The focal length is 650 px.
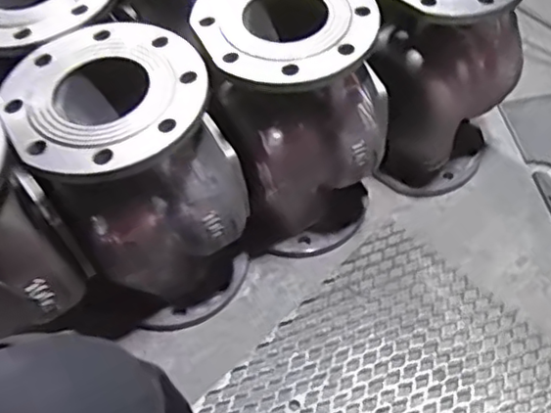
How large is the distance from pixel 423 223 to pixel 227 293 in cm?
31.4

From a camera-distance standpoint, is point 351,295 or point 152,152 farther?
point 351,295

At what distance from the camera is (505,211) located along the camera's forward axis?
3.256ft

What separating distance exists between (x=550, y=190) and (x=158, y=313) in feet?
2.06

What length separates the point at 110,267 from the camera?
79.4 centimetres

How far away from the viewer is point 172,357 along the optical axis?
918 millimetres

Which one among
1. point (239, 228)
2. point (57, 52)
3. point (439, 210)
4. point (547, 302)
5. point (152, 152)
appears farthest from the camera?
point (439, 210)

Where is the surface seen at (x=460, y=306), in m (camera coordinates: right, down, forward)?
(0.264, 0.144, 0.917)

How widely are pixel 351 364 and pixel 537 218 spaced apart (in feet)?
1.22

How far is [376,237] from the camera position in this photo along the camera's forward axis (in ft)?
3.23

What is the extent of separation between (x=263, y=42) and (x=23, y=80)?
25.4 cm

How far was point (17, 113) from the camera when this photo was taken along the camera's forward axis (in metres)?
0.68

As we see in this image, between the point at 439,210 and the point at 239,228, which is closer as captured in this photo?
the point at 239,228

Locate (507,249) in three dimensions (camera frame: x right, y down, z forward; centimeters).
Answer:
(35.0, 6.5, 95.9)

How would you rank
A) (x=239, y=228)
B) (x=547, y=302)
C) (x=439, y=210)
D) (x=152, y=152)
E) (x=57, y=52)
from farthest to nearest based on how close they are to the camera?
1. (x=439, y=210)
2. (x=547, y=302)
3. (x=239, y=228)
4. (x=57, y=52)
5. (x=152, y=152)

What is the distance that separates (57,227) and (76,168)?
0.13m

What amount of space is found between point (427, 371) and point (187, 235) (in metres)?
0.36

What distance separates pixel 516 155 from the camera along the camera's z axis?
104.4cm

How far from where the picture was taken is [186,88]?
0.70 m

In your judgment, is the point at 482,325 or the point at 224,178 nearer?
the point at 224,178

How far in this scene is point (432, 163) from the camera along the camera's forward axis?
0.99m

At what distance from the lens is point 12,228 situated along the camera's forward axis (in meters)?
0.73

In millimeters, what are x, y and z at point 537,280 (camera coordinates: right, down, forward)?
(385, 109, 930)
